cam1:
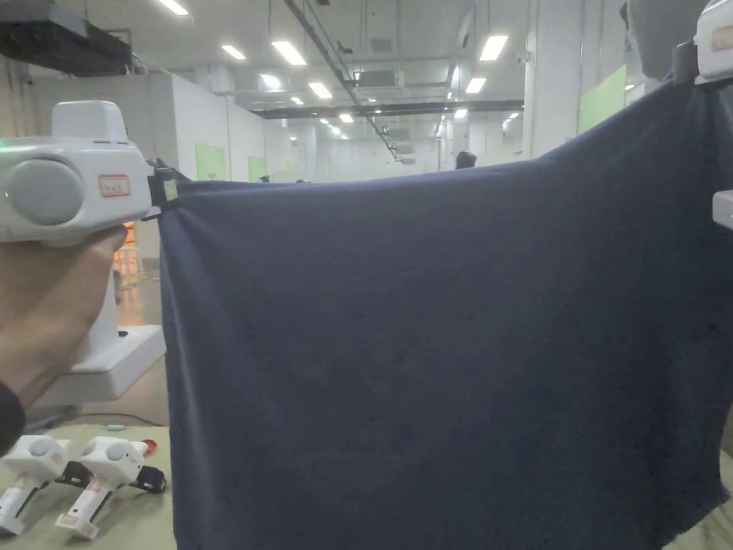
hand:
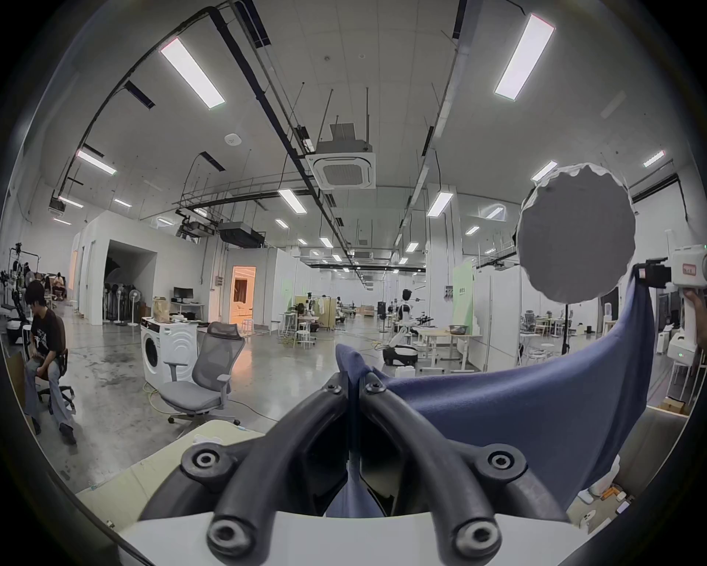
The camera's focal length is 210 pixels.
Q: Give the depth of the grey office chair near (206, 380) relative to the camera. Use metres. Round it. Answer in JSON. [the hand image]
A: {"result_m": 1.4}
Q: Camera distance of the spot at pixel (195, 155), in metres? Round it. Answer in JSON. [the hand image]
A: {"result_m": 4.3}
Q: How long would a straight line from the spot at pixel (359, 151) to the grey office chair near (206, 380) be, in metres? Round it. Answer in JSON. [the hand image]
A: {"result_m": 3.3}
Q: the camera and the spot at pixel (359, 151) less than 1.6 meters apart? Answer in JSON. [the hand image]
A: {"result": false}
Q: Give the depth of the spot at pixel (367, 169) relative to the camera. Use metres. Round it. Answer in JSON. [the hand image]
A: {"result_m": 2.9}
